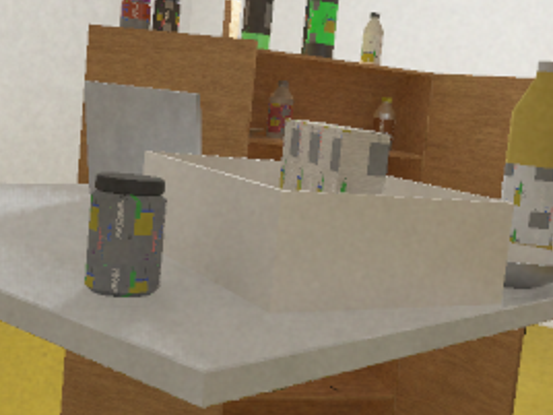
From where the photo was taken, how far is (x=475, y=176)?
221.8 cm

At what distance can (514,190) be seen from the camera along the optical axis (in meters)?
1.244

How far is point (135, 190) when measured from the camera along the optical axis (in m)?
0.852

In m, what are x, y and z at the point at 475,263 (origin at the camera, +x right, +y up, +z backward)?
(0.224, -0.063, -0.960)

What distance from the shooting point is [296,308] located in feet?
2.835

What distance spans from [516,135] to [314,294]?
20.65 inches

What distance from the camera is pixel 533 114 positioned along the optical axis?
1223mm

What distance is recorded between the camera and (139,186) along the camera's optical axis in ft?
2.798

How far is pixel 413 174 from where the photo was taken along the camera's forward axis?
246.0cm

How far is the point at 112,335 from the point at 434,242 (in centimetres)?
36.5

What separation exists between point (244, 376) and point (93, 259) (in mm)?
247

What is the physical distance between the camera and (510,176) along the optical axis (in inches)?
49.30

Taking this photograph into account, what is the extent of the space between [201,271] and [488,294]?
12.95 inches

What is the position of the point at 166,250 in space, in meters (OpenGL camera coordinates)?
(-0.134, -0.054, -1.109)

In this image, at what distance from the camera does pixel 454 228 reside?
3.081 ft

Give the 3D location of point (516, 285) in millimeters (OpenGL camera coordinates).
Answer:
(306, -101, -1079)
